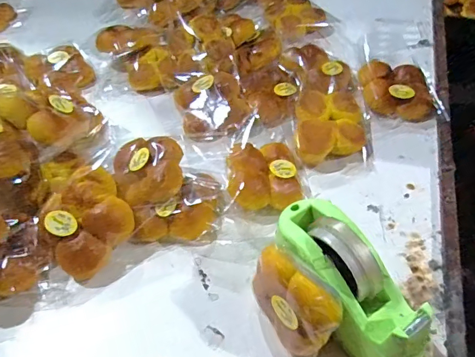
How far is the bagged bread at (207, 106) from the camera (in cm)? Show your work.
Edges: (182, 127), (249, 105)
True size ≈ 11.6 cm
Size in the image = sqrt((249 - 182)^2 + (127 - 105)^2) = 71 px
Focal length ≈ 420 px
Distance = focal length * true size / size in the image = 420 * 11.6 / 71 = 68.6 cm
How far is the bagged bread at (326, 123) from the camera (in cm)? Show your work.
Edges: (313, 89), (313, 167)
True size ≈ 11.8 cm
Size in the image = 167 - 89 = 78 px
Distance = focal length * true size / size in the image = 420 * 11.8 / 78 = 63.5 cm
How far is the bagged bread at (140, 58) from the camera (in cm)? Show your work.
Edges: (113, 25), (170, 89)
True size ≈ 15.9 cm
Size in the image = sqrt((170 - 113)^2 + (89 - 25)^2) = 86 px
Distance = focal length * true size / size in the image = 420 * 15.9 / 86 = 77.7 cm
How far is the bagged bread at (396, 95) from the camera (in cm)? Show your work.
Edges: (362, 95), (431, 95)
True size ≈ 11.5 cm
Size in the image = 431 - 362 = 69 px
Distance = focal length * true size / size in the image = 420 * 11.5 / 69 = 70.0 cm
